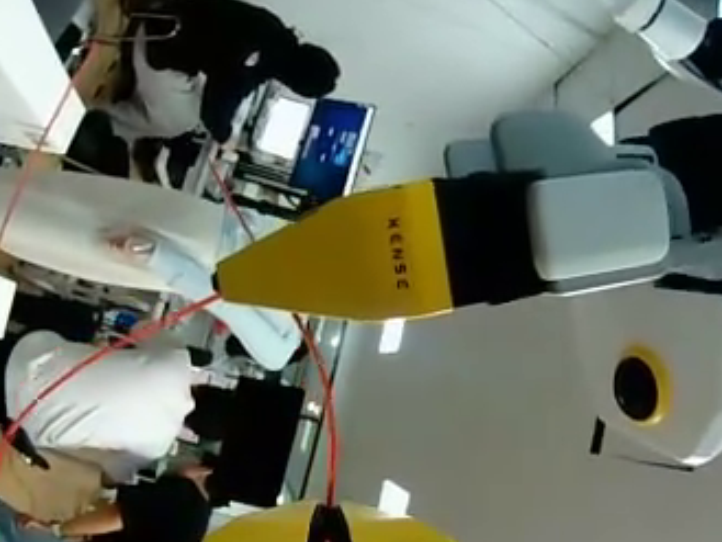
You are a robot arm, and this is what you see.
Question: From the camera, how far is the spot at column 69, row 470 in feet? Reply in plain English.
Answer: Its depth is about 9.2ft.

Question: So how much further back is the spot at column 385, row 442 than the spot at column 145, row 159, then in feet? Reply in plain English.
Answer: Close to 4.4ft.

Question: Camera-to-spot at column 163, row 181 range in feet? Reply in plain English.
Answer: Somewhere near 10.4ft.

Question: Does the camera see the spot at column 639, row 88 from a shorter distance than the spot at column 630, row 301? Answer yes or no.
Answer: no

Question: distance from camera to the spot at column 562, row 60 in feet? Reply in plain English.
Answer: Around 8.9ft.

